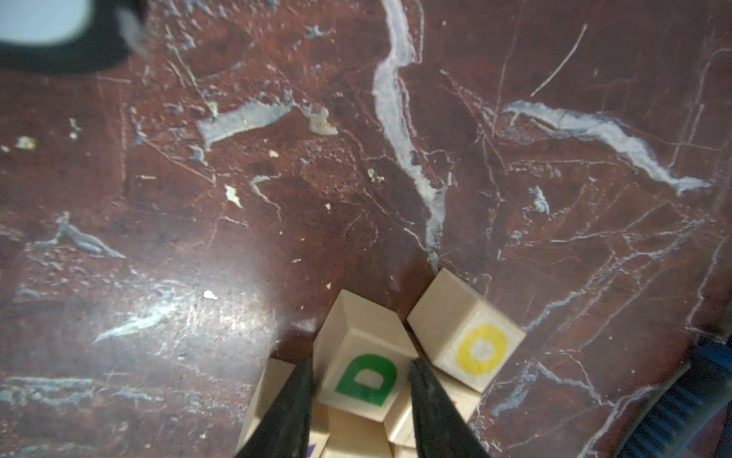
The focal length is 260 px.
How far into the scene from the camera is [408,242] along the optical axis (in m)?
0.117

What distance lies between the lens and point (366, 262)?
4.53 inches

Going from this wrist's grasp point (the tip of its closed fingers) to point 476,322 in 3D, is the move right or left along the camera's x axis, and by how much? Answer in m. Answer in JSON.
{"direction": "right", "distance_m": 0.043}

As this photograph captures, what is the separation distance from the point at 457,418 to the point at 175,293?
10.9 cm

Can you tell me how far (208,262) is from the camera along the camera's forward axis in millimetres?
104

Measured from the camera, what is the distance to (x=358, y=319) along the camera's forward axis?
9.6cm

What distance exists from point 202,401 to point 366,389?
0.263 feet

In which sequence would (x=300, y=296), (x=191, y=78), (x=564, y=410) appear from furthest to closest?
1. (x=564, y=410)
2. (x=300, y=296)
3. (x=191, y=78)

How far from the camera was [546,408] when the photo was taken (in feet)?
0.511

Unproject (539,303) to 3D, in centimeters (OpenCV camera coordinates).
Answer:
(9.6, 3.9, 13.7)

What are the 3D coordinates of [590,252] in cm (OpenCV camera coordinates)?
(12.1, 1.3, 13.5)

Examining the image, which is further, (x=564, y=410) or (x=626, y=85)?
(x=564, y=410)

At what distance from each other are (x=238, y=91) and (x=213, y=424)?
0.449 feet

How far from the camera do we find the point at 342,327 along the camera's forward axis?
0.310ft

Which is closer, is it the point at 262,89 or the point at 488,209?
the point at 262,89

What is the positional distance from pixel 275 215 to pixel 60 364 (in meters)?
0.103

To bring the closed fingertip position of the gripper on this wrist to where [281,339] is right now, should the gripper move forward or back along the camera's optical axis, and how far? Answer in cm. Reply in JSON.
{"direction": "forward", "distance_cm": 2.1}

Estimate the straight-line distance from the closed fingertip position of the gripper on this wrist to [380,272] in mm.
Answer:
39

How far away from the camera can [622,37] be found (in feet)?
0.367

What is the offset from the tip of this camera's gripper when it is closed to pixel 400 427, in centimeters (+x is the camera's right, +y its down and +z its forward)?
(1.5, 2.2, 0.4)

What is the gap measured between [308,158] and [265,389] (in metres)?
0.087

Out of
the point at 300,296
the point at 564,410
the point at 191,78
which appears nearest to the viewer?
the point at 191,78

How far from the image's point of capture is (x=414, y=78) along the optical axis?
102 millimetres

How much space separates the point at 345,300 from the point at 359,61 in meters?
0.087

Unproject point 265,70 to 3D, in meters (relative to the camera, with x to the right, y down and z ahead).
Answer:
(-0.034, -0.052, 0.092)

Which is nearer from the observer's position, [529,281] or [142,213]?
[142,213]

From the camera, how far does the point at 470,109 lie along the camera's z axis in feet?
0.354
